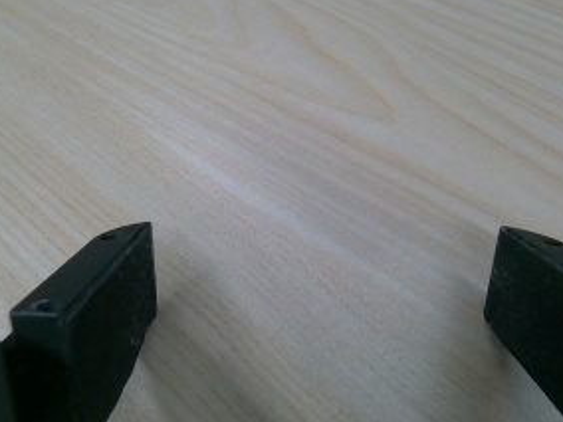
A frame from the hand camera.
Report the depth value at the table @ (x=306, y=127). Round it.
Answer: Roughly 13 cm.
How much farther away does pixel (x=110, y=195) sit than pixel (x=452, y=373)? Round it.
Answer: Roughly 2 cm.
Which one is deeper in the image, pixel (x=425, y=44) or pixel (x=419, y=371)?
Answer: Pixel (x=425, y=44).
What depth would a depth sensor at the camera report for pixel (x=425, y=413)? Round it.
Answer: Roughly 9 cm.
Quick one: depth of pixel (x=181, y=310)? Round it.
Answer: Roughly 10 cm.
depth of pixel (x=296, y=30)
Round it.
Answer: Roughly 15 cm.
